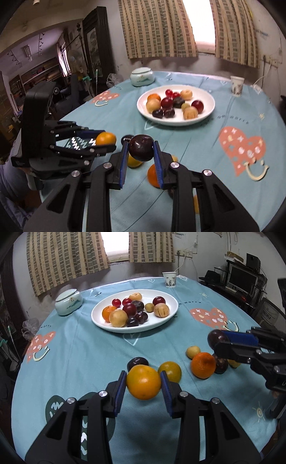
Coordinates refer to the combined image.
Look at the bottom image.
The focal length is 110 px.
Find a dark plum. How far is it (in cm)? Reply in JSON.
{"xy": [137, 361], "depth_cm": 17.3}
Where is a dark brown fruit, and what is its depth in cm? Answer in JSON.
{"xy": [220, 366], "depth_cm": 16.0}
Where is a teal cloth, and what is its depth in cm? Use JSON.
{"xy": [80, 348], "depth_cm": 22.9}
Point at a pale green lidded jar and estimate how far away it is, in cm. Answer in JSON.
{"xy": [69, 304], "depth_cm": 34.4}
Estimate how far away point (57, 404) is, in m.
0.13
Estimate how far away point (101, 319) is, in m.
0.29
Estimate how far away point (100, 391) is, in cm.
7.7
